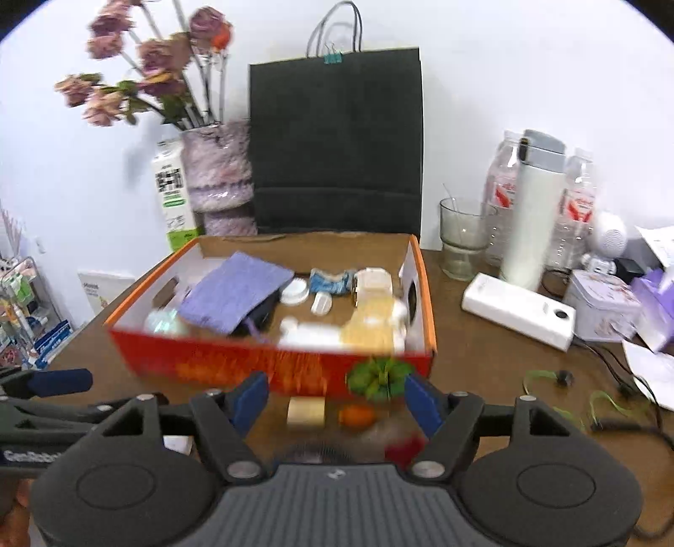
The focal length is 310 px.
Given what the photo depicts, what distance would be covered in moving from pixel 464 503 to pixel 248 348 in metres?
0.21

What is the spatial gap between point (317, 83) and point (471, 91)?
0.24 m

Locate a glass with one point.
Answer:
(461,236)

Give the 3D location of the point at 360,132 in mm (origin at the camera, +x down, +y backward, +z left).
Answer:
(-223, -365, -28)

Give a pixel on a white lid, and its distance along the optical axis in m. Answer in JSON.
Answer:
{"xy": [295, 291], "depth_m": 0.397}

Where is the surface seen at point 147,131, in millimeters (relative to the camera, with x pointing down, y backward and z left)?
(-396, -543, 442)

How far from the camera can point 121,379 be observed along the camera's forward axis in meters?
0.29

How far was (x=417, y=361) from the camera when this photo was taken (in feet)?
0.75

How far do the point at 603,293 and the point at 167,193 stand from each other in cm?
71.5

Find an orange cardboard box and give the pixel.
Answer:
(270, 366)

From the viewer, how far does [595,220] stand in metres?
0.38

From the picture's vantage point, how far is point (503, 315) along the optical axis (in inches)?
13.34

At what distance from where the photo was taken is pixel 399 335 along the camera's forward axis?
26.8 cm

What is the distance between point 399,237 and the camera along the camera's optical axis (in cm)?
40.4

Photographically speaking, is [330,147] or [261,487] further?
[330,147]

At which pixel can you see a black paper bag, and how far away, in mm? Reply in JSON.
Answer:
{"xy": [337, 143], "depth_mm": 383}

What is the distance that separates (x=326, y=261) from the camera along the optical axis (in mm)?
436

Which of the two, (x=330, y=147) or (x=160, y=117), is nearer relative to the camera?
(x=330, y=147)

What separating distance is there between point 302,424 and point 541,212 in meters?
0.36

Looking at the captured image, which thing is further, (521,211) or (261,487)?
(521,211)

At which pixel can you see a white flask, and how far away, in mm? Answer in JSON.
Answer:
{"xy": [533, 211], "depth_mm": 321}

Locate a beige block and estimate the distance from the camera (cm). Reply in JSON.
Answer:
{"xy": [306, 411], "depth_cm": 25.4}

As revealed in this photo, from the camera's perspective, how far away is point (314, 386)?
0.26 meters
